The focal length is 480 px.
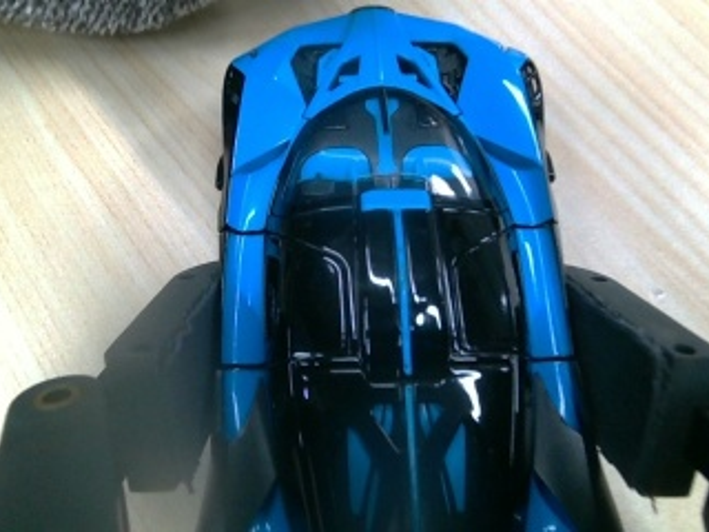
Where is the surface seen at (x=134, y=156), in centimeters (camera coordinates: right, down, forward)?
(-5.7, -2.8, 12.3)

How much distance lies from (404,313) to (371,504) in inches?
1.06

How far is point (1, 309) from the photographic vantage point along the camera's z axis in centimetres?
11.2

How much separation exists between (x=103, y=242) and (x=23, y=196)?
2.6 cm

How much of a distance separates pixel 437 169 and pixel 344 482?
0.164ft

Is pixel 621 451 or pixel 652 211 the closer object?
pixel 621 451

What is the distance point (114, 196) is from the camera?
120mm

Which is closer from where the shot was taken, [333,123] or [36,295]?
[333,123]

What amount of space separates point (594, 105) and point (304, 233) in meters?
0.094

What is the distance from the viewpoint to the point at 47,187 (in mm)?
120

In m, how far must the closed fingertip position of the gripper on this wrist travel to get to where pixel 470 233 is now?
0.040

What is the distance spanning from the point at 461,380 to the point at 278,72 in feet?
0.204

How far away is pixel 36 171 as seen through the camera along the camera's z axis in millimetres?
122

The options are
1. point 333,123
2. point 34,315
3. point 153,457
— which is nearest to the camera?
point 153,457

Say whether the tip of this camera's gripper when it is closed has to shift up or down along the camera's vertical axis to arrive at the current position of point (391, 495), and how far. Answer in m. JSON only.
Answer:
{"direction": "down", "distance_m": 0.025}

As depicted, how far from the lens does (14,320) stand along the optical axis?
0.365 feet

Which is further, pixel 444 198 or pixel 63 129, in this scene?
pixel 63 129

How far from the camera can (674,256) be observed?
11.6cm

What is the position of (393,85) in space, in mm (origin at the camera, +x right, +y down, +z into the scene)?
(7, -32, 84)

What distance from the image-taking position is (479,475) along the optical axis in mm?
68

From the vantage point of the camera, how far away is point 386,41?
0.287 feet

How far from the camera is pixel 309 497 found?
0.226 feet

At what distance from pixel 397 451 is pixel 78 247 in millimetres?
94

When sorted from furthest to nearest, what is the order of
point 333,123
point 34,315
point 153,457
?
point 34,315
point 333,123
point 153,457

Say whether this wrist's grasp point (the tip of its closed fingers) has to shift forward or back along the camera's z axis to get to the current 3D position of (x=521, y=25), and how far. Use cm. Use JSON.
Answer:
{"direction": "forward", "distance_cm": 2.1}

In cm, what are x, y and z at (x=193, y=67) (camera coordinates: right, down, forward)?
(-4.4, -5.4, 13.0)

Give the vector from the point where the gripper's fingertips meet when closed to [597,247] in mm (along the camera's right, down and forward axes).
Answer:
(52, -11, 4)
